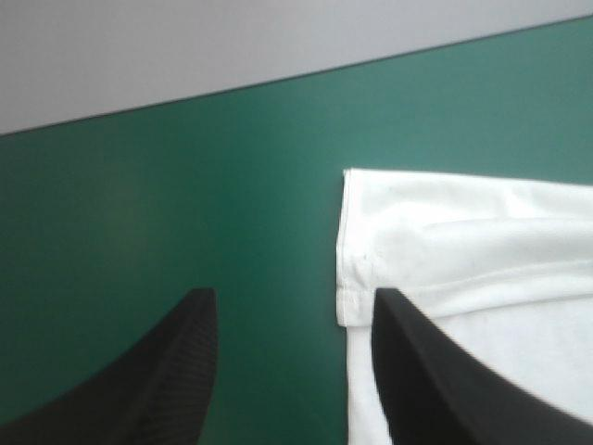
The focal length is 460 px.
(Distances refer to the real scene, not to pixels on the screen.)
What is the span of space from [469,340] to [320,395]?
0.308 ft

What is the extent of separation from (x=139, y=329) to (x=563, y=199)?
28.3 centimetres

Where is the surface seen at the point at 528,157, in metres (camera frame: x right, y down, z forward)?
(0.155, -0.028, 0.305)

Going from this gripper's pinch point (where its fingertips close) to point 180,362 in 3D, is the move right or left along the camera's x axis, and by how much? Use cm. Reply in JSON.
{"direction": "left", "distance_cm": 2.3}

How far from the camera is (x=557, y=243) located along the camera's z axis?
0.278 meters

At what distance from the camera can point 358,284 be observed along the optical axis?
28.6cm

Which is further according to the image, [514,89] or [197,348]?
[514,89]

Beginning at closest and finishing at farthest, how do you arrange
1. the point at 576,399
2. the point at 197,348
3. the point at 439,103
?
the point at 197,348
the point at 576,399
the point at 439,103

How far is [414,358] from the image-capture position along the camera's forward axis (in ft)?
0.279

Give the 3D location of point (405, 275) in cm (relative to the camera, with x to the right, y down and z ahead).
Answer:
(7.0, 4.7, 28.4)

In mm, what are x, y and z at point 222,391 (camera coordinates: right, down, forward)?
(-42, 117, 280)

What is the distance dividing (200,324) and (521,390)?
63mm

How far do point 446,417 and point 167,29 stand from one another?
370 millimetres

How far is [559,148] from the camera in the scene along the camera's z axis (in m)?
0.304

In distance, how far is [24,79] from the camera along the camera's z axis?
1.234 ft

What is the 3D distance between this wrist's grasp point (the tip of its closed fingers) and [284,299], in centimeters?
17.7

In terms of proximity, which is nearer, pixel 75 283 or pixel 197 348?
pixel 197 348

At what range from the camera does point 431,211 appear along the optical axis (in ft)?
0.977

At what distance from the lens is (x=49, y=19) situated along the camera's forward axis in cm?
39.0

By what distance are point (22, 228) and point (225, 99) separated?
0.174 meters

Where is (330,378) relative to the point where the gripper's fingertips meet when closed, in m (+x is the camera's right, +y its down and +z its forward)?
(0.021, 0.076, 0.155)

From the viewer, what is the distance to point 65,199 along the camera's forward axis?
33.8 cm

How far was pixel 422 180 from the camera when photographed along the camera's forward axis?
0.304m

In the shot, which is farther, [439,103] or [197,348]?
[439,103]

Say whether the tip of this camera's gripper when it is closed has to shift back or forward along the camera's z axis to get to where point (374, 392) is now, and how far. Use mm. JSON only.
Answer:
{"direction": "forward", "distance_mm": 147}

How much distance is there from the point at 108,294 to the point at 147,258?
3.4 centimetres

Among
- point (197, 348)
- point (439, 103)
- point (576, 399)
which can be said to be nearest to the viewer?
point (197, 348)
